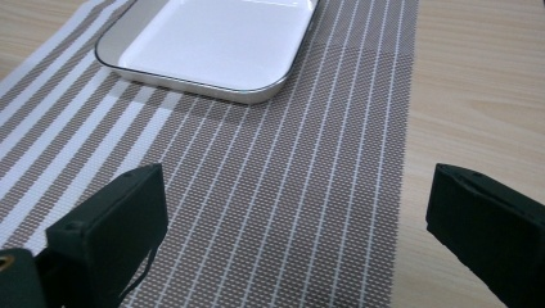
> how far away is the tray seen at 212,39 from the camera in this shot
It's roughly 0.228m from the lens.
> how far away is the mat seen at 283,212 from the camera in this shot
It's roughly 0.149m from the lens.
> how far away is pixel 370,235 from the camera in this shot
It's roughly 0.140m from the lens.
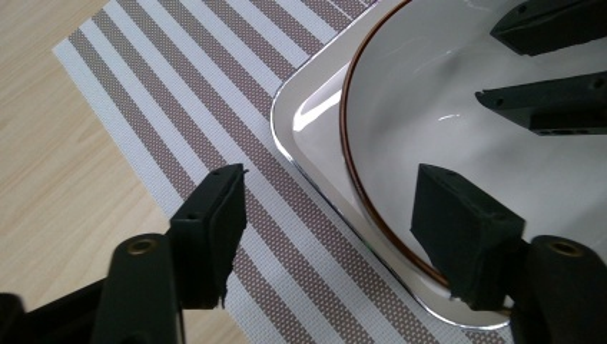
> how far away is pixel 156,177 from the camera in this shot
It's roughly 0.189m from the lens.
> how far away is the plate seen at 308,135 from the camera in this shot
It's roughly 0.175m from the lens.
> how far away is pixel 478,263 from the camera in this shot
It's roughly 0.069m from the lens.
